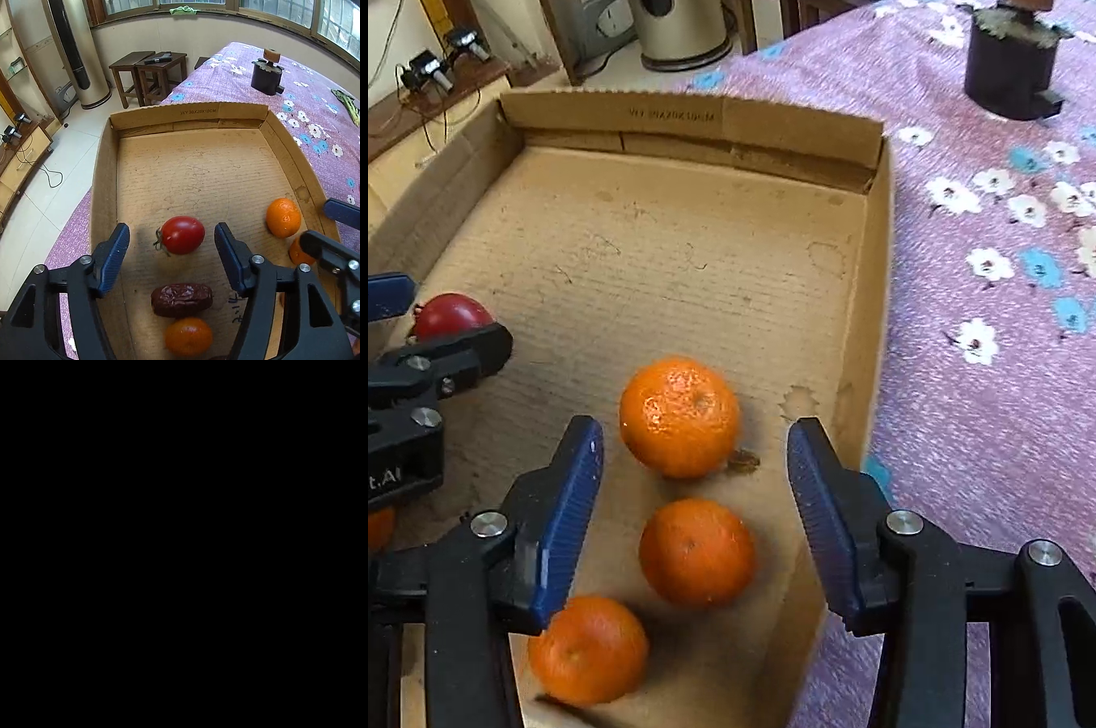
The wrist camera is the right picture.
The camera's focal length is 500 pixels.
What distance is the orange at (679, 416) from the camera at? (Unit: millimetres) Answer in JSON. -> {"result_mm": 137}
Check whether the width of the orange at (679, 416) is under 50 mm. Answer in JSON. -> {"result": true}
